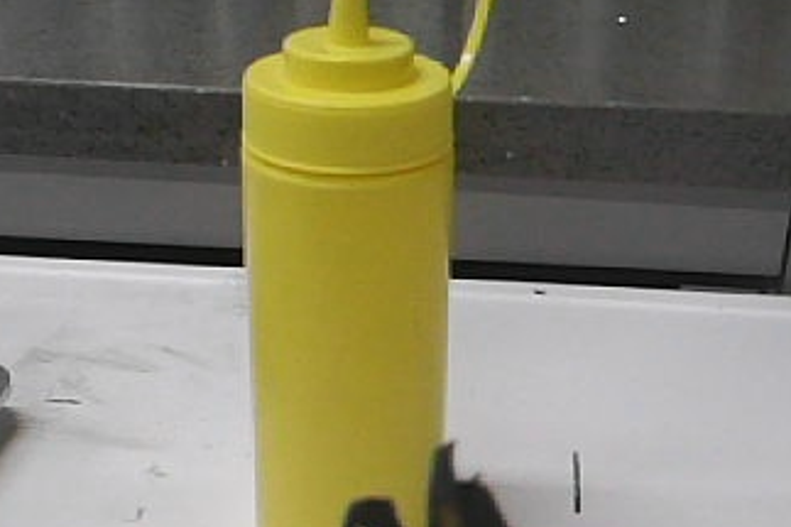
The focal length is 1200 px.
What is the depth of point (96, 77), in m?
0.581
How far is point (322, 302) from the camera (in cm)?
33.5
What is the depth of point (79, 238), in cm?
62.2
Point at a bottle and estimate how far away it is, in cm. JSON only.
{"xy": [346, 131], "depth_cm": 31.7}
